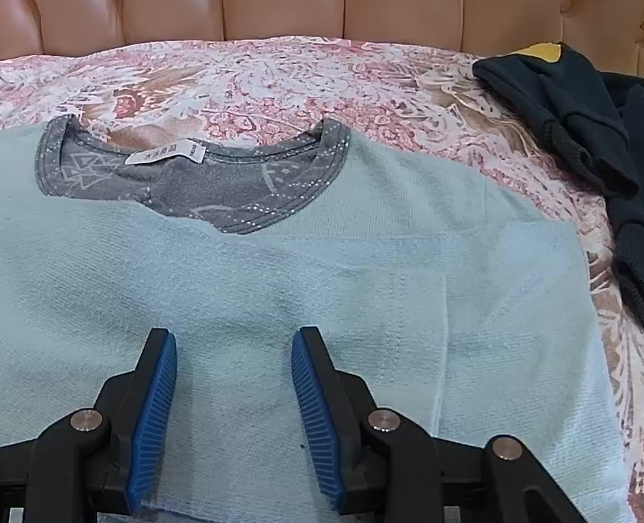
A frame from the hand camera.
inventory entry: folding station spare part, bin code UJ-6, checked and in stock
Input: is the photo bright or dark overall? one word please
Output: bright
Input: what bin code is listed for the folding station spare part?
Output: the bin code listed is UJ-6.
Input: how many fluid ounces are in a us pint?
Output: 16 us fluid ounces
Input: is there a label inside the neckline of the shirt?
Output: yes, a small white one
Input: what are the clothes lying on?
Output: a floral-patterned bed cover
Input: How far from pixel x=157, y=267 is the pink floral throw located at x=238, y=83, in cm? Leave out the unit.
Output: 19.3
